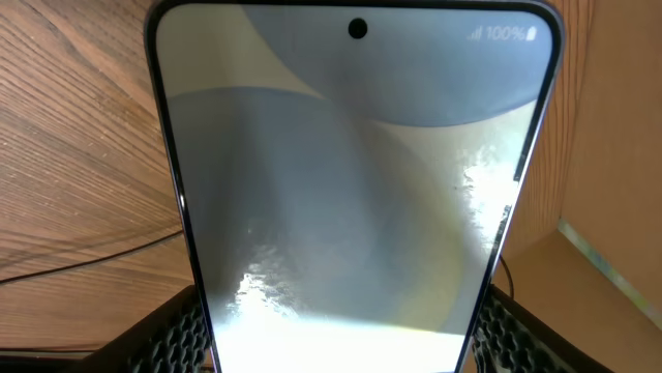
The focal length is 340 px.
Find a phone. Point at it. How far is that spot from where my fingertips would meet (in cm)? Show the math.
Where the fingertips would meet: pixel (328, 306), depth ≈ 9.5 cm
Phone: pixel (350, 109), depth ≈ 6.5 cm
Ahead = object depth − fingertip depth = 6.5 − 9.5 = -3.0 cm
Right of the fingertips ≈ 0.4 cm
Down from the fingertips ≈ -4.9 cm
Distance = √(ahead² + right² + down²) = √((-3.0)² + 0.4² + (-4.9)²) = 5.8 cm
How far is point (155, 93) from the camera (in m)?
0.064
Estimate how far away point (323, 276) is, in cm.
8.3
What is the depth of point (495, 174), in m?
0.071
